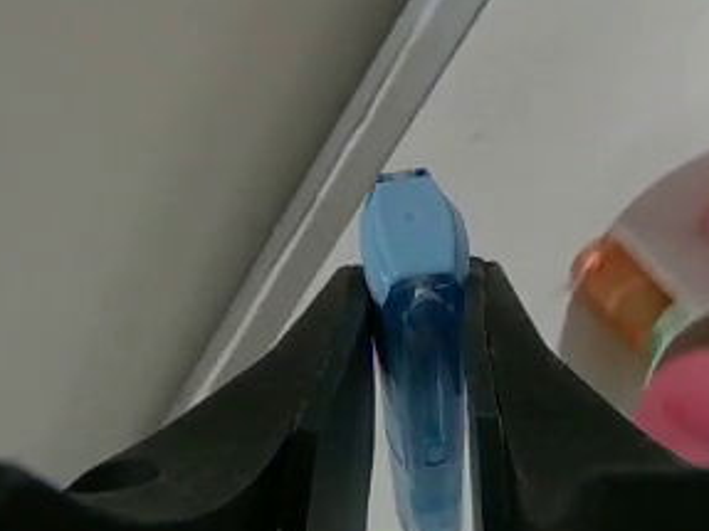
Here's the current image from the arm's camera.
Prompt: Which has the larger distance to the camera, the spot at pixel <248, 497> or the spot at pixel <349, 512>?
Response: spot at pixel <349, 512>

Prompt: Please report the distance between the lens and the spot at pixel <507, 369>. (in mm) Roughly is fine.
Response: 101

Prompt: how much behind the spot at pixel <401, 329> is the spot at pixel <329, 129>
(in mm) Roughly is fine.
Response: 400

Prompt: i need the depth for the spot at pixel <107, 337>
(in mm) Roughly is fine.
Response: 541

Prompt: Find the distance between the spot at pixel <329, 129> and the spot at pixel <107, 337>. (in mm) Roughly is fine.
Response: 161

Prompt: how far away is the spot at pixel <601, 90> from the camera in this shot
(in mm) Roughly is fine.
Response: 391

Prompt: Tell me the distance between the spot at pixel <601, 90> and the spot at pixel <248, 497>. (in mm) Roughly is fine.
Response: 351

